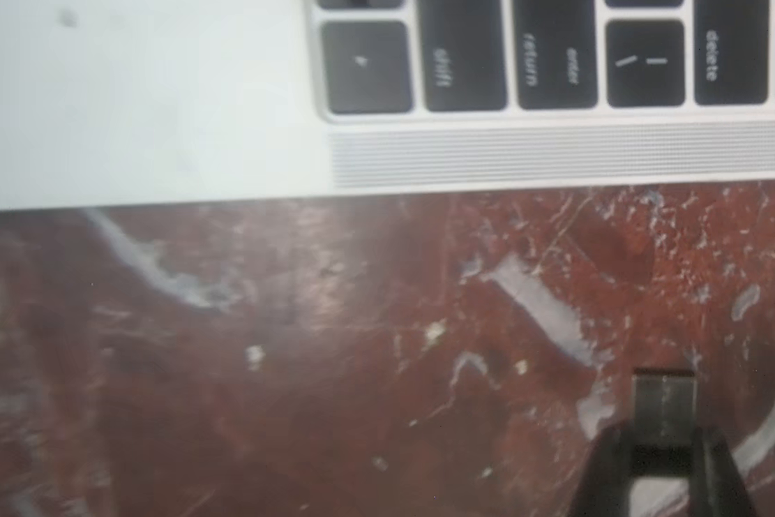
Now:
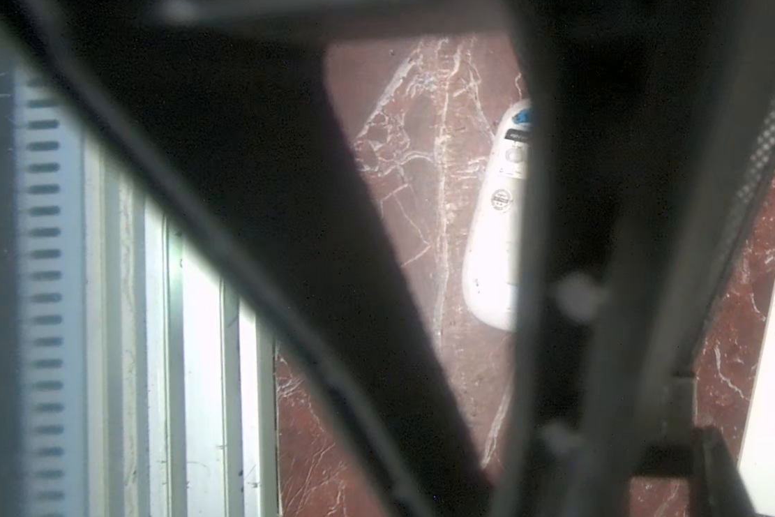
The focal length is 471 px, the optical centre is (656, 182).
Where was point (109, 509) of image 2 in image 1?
out of view
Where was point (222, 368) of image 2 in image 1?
out of view
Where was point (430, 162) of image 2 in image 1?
out of view
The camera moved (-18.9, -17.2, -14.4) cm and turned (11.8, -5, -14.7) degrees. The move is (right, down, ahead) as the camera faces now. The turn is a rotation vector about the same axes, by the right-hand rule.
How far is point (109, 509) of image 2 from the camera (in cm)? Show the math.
In image 1: out of view, so can't triangulate
Depth by eye ~ 25.2 cm
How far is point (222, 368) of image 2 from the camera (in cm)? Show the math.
In image 1: out of view, so can't triangulate
Depth by eye ~ 25.7 cm
